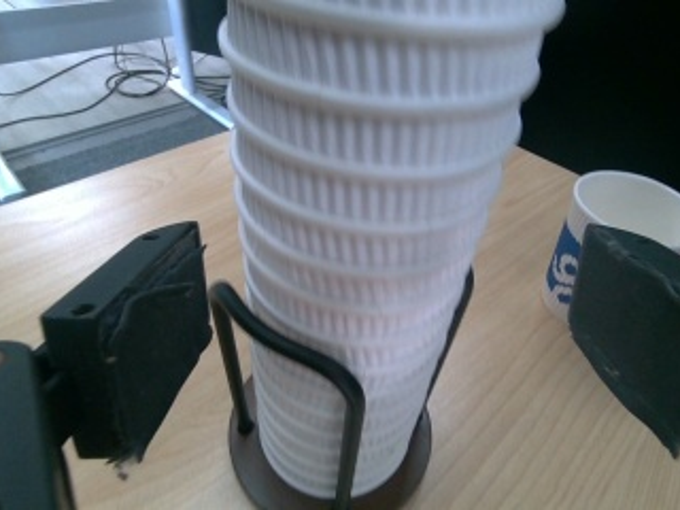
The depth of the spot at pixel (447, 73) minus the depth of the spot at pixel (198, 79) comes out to -191.8 cm.
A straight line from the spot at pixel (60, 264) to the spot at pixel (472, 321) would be 29.4 cm long.
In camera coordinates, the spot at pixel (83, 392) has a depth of 7.1 cm.
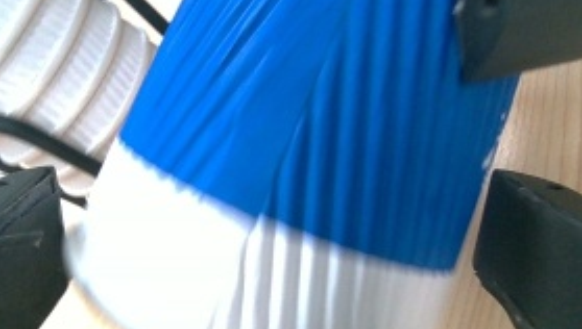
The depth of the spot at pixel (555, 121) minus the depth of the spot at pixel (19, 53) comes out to 3.1 cm.
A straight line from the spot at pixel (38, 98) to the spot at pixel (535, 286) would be 14.9 cm long.
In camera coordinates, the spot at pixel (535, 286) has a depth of 7.6 cm.
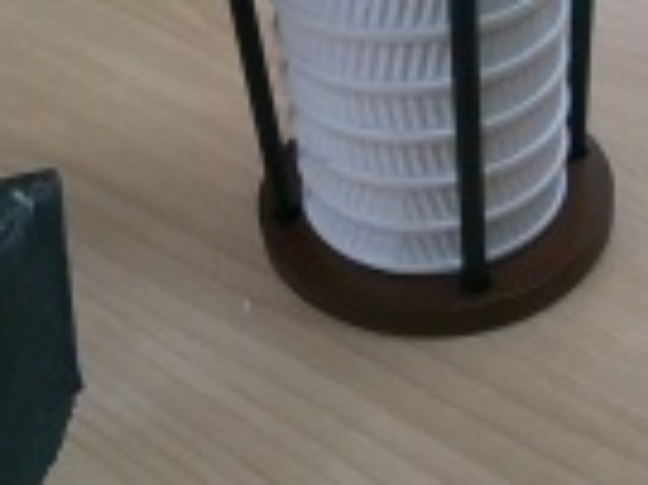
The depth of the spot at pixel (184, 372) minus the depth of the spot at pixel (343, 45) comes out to 4.6 cm.
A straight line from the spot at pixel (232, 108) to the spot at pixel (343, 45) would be 14.3 cm long.
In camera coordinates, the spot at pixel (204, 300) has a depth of 30.8 cm.
